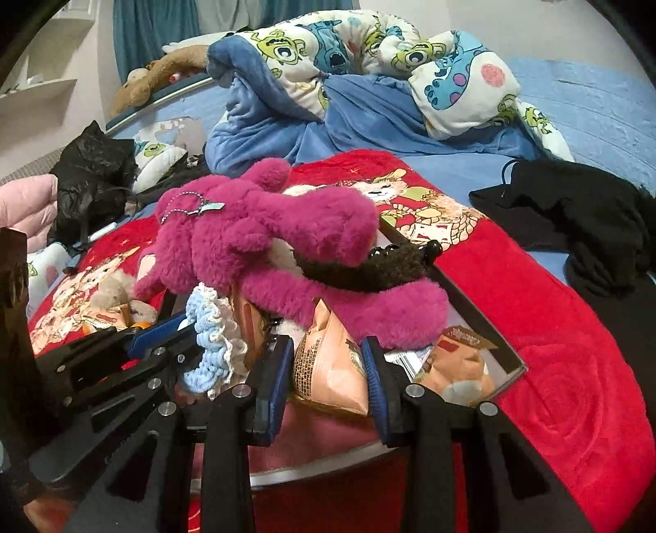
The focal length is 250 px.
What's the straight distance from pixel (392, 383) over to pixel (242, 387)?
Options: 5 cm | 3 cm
5 cm
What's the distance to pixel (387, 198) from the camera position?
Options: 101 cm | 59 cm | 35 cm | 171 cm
35 cm
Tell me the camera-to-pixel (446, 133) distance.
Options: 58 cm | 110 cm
58 cm
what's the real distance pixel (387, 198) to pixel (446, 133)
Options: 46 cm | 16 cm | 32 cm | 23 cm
46 cm
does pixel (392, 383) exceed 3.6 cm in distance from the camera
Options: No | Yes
Yes
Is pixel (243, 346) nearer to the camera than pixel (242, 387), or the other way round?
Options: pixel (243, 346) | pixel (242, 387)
pixel (242, 387)
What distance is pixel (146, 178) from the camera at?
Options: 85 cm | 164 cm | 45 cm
85 cm
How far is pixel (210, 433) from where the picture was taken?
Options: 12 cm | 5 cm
5 cm
